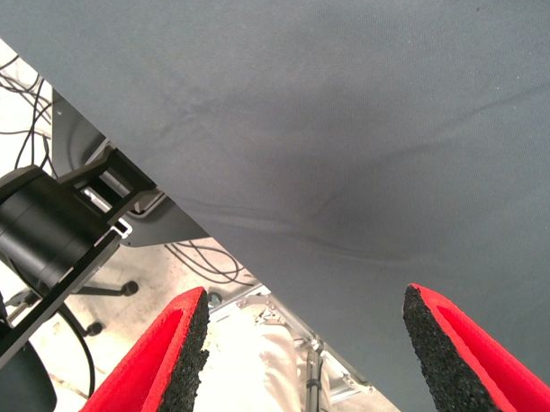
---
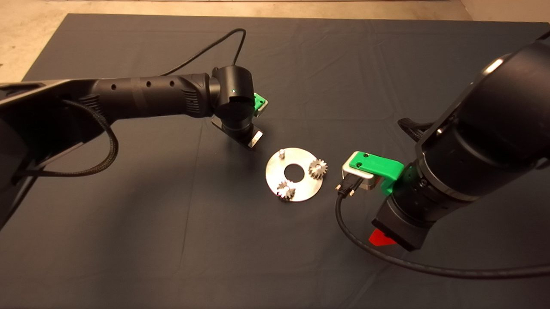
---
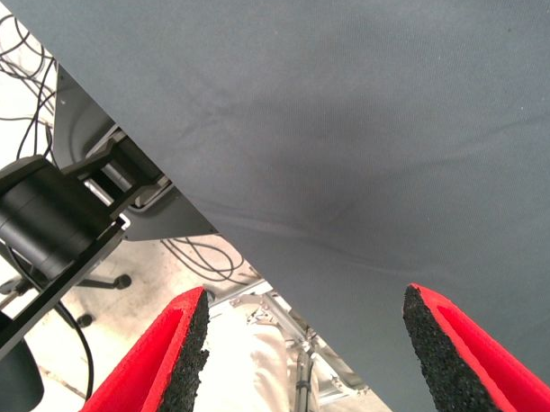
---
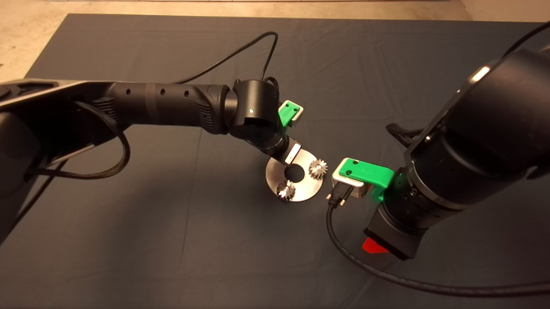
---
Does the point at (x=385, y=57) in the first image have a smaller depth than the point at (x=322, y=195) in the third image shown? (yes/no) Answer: Yes
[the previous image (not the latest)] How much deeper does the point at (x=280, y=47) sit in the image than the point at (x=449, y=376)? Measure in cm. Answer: 13.9 cm
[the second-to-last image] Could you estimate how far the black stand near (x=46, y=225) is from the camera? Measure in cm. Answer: 46.0 cm
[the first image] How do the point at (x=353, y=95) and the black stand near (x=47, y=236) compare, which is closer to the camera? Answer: The point at (x=353, y=95)
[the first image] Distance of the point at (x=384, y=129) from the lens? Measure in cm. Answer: 22.6 cm
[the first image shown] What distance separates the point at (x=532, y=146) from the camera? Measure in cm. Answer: 21.9 cm
